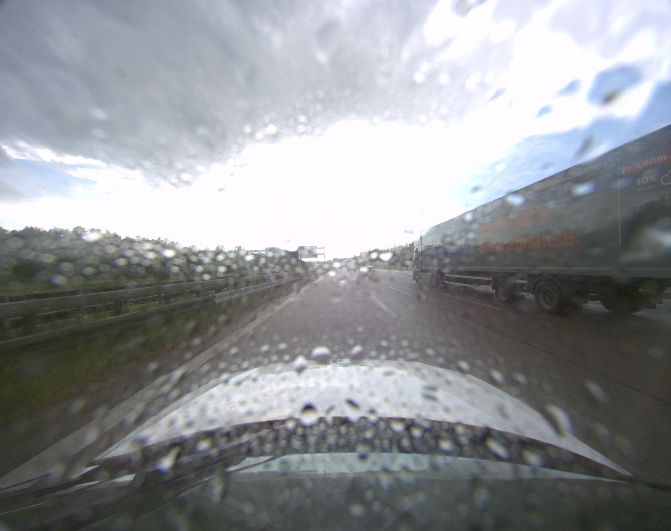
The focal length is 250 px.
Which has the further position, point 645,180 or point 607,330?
point 607,330

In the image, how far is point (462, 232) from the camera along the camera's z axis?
1252cm

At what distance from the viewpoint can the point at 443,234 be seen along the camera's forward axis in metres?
14.9

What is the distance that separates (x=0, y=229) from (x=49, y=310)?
8308 centimetres

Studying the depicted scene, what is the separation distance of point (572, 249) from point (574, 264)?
428 mm

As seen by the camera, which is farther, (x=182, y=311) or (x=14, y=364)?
(x=182, y=311)

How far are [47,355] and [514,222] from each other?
455 inches

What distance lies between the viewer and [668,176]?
4.63 metres

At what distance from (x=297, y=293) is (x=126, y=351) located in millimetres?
10239

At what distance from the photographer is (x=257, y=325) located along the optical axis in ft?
21.8

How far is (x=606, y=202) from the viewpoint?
5.72 m

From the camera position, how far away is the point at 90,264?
54.0m

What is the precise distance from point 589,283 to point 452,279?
8.34 meters

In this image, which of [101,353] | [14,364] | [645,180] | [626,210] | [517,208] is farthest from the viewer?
[517,208]

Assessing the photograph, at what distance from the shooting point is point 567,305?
21.9 feet

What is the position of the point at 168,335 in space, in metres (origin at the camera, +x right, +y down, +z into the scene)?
(-3.45, 1.41, 5.05)

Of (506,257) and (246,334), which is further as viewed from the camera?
(506,257)

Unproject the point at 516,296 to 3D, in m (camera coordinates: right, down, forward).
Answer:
(6.13, 1.10, 8.71)

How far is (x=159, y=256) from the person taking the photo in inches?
2650

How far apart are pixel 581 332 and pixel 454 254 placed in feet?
26.8

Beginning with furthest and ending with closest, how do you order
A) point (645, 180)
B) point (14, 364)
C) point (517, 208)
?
point (517, 208) > point (645, 180) > point (14, 364)

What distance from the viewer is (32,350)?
3.09 m

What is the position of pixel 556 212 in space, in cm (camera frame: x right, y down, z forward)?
(612, -142, 711)
